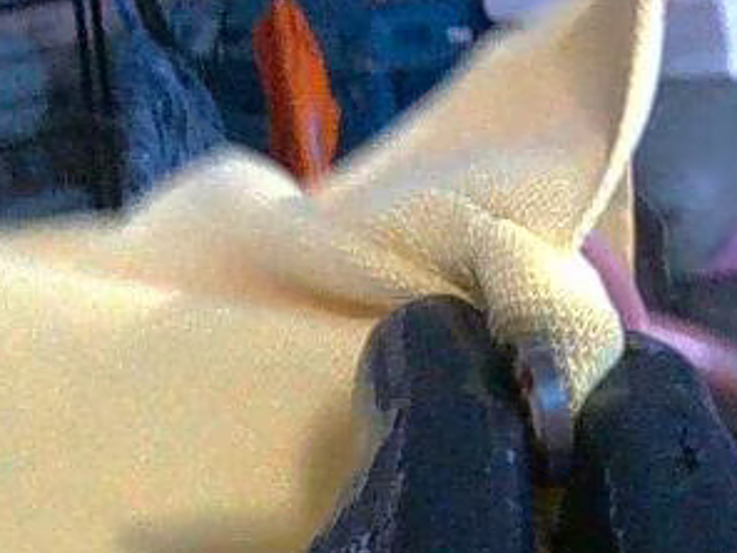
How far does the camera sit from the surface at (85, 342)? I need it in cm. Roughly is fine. 13 cm
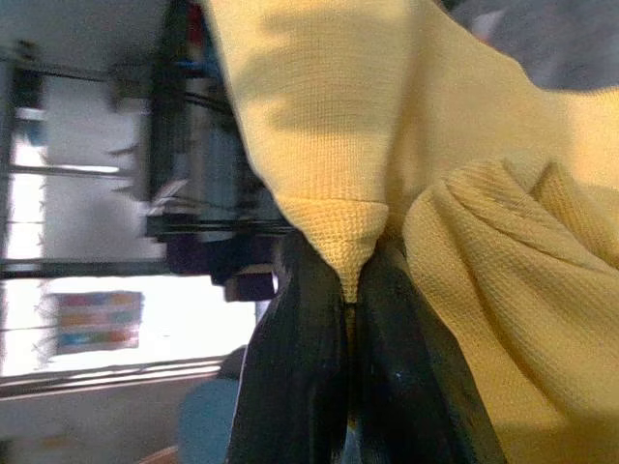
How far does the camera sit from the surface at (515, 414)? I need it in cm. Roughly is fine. 8 cm
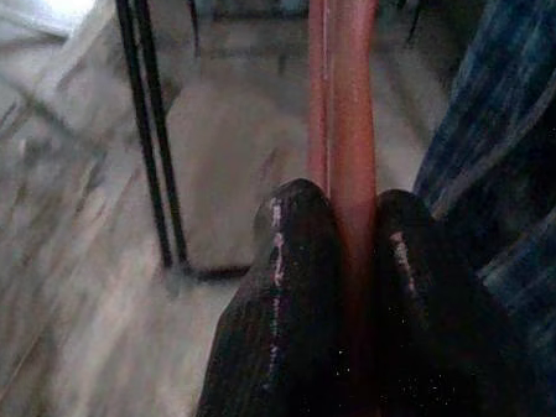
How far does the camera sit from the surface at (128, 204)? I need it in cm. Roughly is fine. 95 cm
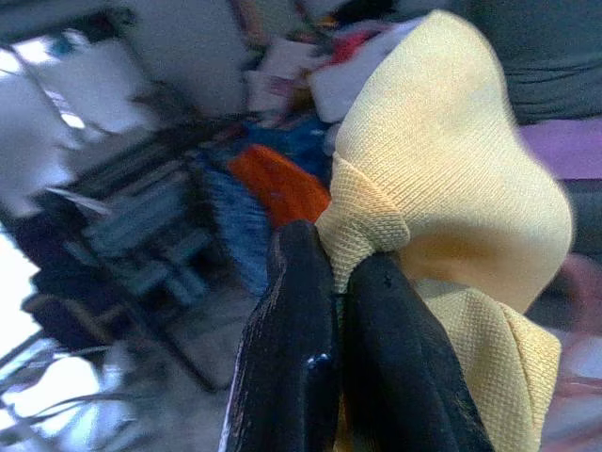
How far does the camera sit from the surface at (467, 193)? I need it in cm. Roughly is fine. 8 cm
